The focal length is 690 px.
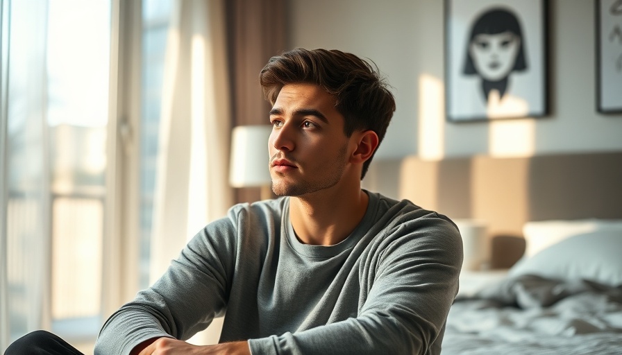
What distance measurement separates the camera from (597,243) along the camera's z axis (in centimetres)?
317

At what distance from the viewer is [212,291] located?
1625mm

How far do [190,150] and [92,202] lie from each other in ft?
2.42

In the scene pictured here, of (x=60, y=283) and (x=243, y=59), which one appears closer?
(x=60, y=283)

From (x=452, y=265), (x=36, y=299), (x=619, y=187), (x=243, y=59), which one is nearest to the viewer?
(x=452, y=265)

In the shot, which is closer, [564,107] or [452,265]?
[452,265]

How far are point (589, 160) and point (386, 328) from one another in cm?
284

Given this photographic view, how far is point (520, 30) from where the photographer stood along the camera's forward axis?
398 centimetres

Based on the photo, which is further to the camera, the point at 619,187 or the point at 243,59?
the point at 243,59

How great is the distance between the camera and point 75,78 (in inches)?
134

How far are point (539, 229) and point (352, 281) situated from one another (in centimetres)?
238

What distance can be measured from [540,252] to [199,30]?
2.34m

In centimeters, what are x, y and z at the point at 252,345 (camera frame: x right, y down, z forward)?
(-11, 31, 126)

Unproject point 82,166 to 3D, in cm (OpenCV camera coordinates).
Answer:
(-116, -5, 348)

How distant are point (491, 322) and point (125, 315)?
1332 mm

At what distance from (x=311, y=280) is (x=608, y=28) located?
2.91 meters

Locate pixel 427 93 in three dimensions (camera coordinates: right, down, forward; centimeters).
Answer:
(72, -52, 426)

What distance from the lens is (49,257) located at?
3221 mm

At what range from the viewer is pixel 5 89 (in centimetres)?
290

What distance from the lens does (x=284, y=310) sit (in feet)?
5.24

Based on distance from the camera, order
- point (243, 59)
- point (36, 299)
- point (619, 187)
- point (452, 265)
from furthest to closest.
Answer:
point (243, 59), point (619, 187), point (36, 299), point (452, 265)

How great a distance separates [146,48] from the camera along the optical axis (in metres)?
3.89

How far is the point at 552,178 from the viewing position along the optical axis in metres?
3.80
